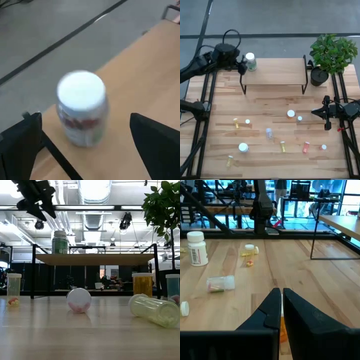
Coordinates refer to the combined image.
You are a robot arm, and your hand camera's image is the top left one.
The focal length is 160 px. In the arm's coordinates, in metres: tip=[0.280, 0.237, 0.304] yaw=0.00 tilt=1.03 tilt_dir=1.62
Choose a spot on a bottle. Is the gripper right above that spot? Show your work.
Bottle: pixel (82, 108)
Where the gripper would land: (88, 171)
Offset right in the image ≈ -0.003 m
Offset up in the image ≈ 0.032 m
Image right, in the arm's axes = (cos(yaw), sin(yaw)) = (cos(0.00), sin(0.00)) = (1.000, 0.000)
Image up, in the arm's axes = (-sin(yaw), cos(yaw)) = (0.000, 1.000)
Move = offset right × image right + offset up × image up = -0.003 × (1.000, 0.000) + 0.032 × (0.000, 1.000) = (-0.003, 0.032) m
Target = tip + move = (0.280, 0.237) + (-0.003, 0.032) = (0.277, 0.269) m
Length of the move = √((-0.003)² + 0.032²) = 0.032 m
Lined up (within 0.02 m)? 0.032 ≥ 0.02, so no
